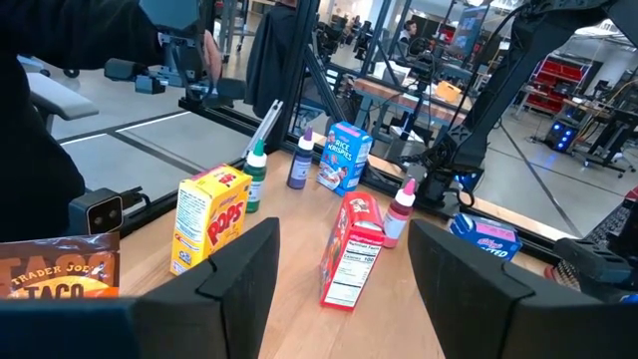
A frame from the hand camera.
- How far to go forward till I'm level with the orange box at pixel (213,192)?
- 19.5 centimetres forward.
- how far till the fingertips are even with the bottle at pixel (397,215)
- Roughly 34.9 centimetres.
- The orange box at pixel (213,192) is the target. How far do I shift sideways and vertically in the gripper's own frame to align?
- It's 11.2 centimetres to the left and 7.0 centimetres down.
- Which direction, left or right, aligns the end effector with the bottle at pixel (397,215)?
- Right!
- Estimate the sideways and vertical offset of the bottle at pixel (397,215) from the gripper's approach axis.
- To center the bottle at pixel (397,215) on the tool axis, the gripper moves 11.1 centimetres to the right and 17.5 centimetres down.
